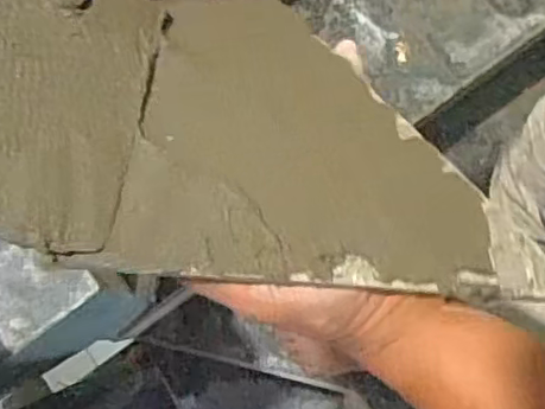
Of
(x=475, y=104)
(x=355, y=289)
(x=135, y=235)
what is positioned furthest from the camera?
(x=475, y=104)

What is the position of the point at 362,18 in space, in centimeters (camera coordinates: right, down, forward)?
(13.6, -28.3, 109.6)

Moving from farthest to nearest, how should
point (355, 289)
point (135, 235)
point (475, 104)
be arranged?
point (475, 104) → point (355, 289) → point (135, 235)

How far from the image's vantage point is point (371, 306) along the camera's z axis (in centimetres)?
37.1

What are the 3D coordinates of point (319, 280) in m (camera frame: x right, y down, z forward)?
(0.022, 0.035, 0.349)

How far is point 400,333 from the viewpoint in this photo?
0.37m

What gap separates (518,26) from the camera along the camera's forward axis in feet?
3.60

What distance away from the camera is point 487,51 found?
1089mm

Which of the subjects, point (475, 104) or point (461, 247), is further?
point (475, 104)

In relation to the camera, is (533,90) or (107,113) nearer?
(107,113)

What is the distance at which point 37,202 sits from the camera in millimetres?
311

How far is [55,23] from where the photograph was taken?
1.102ft

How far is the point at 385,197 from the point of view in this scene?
0.38m

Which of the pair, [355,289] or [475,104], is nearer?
[355,289]

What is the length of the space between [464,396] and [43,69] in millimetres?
249

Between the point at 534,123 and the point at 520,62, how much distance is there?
0.54m

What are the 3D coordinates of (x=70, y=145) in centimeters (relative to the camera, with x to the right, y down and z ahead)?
(-9.2, -2.7, 32.5)

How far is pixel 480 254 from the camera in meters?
0.38

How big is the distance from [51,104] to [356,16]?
0.84 metres

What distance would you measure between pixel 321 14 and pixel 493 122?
40.5 cm

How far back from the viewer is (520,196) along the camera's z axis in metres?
0.92

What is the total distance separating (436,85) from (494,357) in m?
0.76
